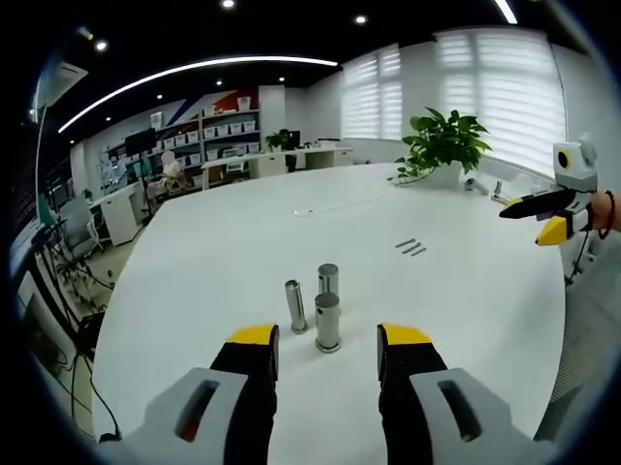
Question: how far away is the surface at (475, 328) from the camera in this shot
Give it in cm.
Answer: 17.3 centimeters

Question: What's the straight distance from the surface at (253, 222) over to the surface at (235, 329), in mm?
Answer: 314 millimeters

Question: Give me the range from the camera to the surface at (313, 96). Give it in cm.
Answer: 470.6 centimeters

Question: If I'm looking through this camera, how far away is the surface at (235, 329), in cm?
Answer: 19.7 centimeters

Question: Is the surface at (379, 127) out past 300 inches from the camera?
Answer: nope

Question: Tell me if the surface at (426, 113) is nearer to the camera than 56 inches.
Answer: nope

